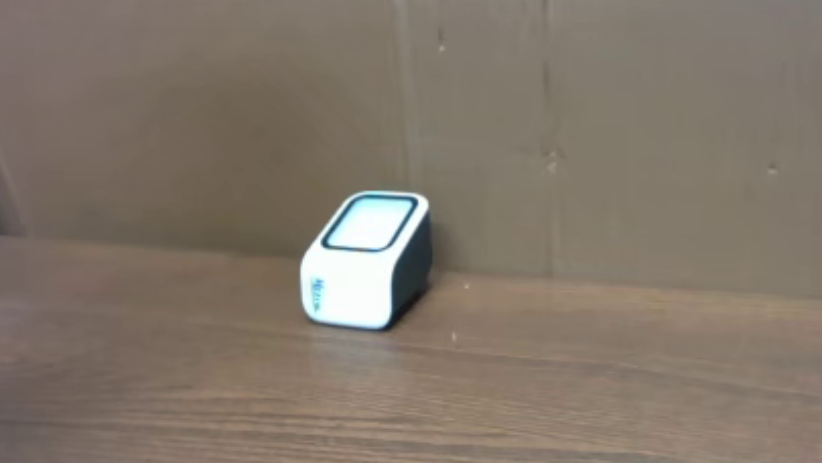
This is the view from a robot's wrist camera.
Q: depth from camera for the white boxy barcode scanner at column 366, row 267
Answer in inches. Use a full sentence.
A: The depth of the white boxy barcode scanner at column 366, row 267 is 21.9 inches.
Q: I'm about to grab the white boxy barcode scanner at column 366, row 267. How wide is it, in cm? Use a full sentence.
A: The white boxy barcode scanner at column 366, row 267 is roughly 11.5 centimetres across.
